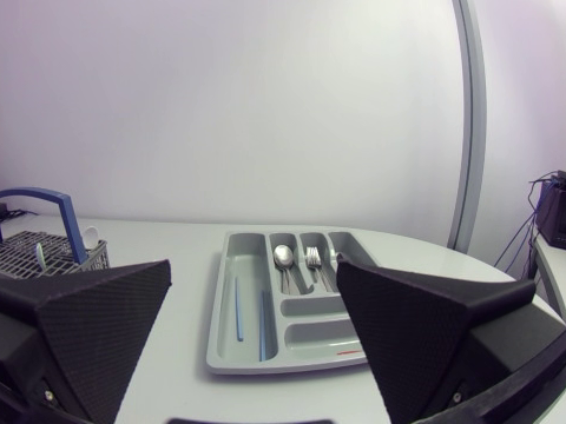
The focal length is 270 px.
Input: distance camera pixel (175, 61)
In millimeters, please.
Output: The depth is 648 mm.
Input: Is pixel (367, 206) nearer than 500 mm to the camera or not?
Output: no
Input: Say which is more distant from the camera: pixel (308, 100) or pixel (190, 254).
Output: That would be pixel (308, 100).
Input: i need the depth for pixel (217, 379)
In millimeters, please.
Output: Somewhere near 266 mm.
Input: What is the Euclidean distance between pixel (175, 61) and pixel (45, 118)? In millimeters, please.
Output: They're about 556 mm apart.
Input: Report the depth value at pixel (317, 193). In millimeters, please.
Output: About 805 mm from the camera.
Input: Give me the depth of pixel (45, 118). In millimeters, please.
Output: The camera is 640 mm from pixel (45, 118).
